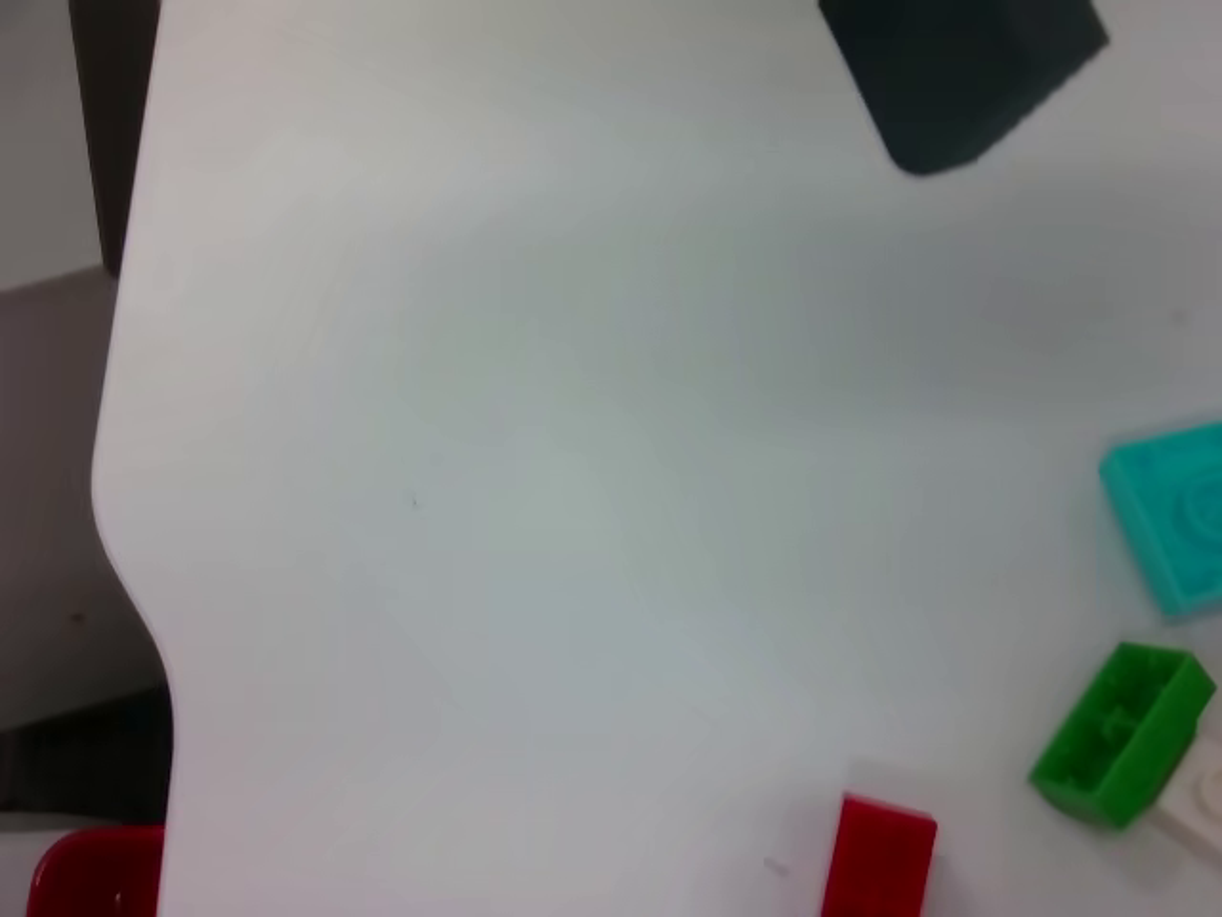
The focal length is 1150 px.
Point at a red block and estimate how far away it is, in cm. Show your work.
Position in the image: (879, 856)
Edge pixels: (831, 854), (928, 873)
Size in the image = √((928 - 831)² + (873 - 854)²) = 99 px
Physical size ≈ 1.6 cm
Distance from the camera = focal length × physical size / size in the image = 1150 × 1.6 / 99 = 18.6 cm
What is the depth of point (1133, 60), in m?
0.27
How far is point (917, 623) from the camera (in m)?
0.22
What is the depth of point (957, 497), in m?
0.23
